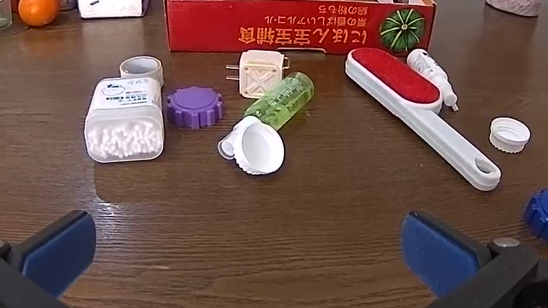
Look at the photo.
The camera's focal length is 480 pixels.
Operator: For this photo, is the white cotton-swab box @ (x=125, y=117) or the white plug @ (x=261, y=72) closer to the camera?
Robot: the white cotton-swab box
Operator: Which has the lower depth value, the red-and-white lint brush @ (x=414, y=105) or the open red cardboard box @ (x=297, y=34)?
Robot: the red-and-white lint brush
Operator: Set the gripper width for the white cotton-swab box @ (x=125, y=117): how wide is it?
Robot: 0.065 m
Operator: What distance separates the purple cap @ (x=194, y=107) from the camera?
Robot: 0.445 m
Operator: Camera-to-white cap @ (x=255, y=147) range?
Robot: 0.385 m
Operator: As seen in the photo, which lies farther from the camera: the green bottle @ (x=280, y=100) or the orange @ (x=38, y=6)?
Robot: the orange
